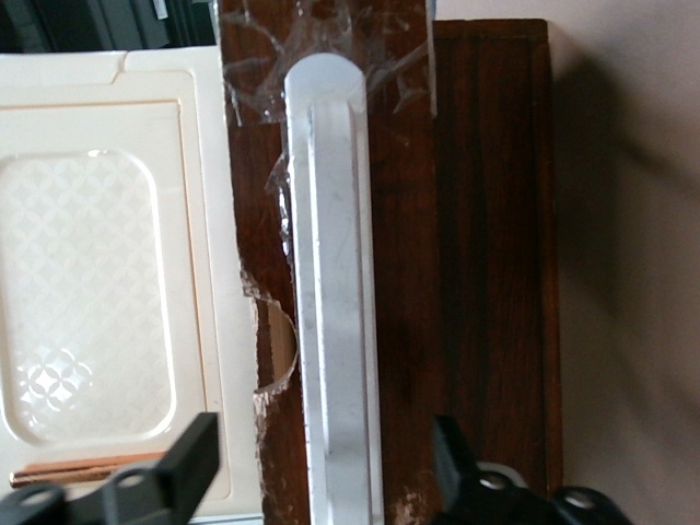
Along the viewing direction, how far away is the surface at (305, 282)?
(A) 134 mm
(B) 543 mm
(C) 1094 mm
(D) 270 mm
A

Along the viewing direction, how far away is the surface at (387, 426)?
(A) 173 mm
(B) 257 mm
A

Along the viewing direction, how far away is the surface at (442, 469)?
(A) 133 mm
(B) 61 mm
A

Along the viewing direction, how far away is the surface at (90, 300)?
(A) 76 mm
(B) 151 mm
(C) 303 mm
C

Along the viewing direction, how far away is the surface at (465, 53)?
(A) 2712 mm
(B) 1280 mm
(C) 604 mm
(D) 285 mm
D

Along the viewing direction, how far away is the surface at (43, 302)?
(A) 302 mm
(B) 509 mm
A

